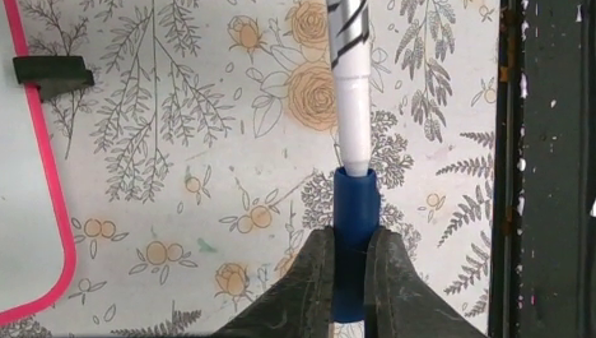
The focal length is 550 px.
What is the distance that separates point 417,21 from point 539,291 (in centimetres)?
18.2

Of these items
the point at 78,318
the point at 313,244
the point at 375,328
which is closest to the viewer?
the point at 375,328

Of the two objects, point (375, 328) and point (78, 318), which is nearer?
point (375, 328)

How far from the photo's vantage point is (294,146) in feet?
1.050

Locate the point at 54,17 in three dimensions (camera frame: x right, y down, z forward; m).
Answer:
(-0.131, -0.082, 0.316)

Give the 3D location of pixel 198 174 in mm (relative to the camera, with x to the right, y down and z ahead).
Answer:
(-55, 3, 318)

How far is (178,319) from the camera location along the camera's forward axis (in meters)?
0.317

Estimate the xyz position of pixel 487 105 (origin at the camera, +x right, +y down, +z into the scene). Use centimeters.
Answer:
(11.6, -3.9, 32.4)

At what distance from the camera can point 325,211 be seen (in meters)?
0.320

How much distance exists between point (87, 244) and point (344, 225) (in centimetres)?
22.0

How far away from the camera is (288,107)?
1.050 ft

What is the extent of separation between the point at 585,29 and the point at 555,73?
0.113 feet

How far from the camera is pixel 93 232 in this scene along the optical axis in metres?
0.316

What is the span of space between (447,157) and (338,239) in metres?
0.207

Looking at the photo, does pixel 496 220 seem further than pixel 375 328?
Yes

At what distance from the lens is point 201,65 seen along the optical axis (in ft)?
1.046

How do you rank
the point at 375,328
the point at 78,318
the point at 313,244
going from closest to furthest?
the point at 375,328 → the point at 313,244 → the point at 78,318

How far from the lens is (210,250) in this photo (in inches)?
12.52

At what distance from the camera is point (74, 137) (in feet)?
1.037

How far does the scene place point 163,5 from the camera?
0.318m

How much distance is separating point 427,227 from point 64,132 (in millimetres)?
211

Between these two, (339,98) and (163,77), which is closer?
(339,98)

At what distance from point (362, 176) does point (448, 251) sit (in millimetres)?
206
